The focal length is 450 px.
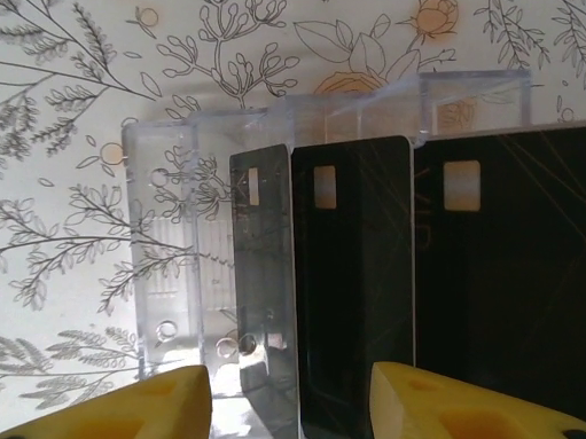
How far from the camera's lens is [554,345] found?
0.088 metres

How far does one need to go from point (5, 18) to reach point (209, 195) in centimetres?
10.1

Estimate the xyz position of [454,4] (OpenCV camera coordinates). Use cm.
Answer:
(6.8, -9.1, 18.7)

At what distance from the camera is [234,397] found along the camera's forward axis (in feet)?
0.616

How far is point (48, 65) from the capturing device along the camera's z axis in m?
0.168

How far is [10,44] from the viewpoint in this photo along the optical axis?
0.542 ft

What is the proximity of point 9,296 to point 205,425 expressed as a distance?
0.126 meters

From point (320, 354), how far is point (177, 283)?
0.081 m

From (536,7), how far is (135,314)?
213 millimetres

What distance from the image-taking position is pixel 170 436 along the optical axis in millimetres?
65

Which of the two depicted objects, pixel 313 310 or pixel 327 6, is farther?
pixel 327 6

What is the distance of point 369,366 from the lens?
108 millimetres

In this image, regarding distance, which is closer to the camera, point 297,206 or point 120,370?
point 297,206

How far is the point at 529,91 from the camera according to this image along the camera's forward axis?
0.194m

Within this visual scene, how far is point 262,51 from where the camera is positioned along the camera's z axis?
0.583ft

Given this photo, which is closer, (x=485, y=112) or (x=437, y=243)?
(x=437, y=243)

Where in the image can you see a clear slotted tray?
[162, 249]

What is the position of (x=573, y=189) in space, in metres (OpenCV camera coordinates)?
(0.052, -0.005, 0.082)
